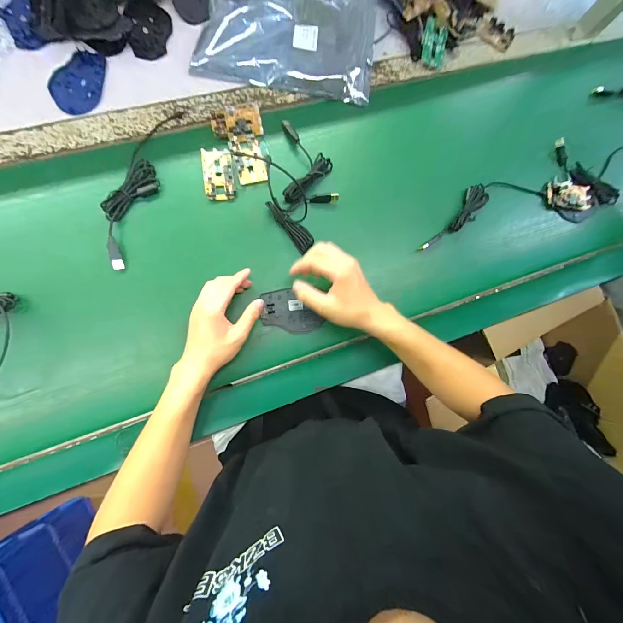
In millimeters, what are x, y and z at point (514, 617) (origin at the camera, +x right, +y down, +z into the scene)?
(115, 173, 166)

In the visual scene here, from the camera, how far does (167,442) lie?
362 mm

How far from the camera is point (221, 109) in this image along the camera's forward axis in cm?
48.5

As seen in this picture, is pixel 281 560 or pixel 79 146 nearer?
pixel 281 560

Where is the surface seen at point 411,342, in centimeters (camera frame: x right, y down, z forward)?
(13.0, 4.0, 38.5)

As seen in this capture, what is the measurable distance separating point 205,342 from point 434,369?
30.4cm

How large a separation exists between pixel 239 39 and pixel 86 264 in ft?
1.454

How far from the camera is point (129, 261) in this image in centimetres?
44.2

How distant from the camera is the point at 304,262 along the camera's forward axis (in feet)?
1.275

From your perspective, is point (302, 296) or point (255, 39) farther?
point (255, 39)

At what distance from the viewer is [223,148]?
475 mm

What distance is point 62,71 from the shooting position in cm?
46.3

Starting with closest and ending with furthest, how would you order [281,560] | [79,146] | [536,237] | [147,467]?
[281,560] < [147,467] < [79,146] < [536,237]

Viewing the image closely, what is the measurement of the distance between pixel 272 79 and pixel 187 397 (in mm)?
532

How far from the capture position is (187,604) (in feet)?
0.744

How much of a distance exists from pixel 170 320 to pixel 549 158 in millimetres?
801

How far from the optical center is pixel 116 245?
0.435 m

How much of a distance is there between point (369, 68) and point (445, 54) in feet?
0.575

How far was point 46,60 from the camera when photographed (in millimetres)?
465

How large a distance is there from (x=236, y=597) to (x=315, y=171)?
506mm

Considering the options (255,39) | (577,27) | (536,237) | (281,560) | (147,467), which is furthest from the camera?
(577,27)

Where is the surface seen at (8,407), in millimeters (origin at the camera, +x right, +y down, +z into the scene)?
(-407, 129, 396)

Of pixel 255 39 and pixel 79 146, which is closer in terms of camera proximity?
pixel 79 146
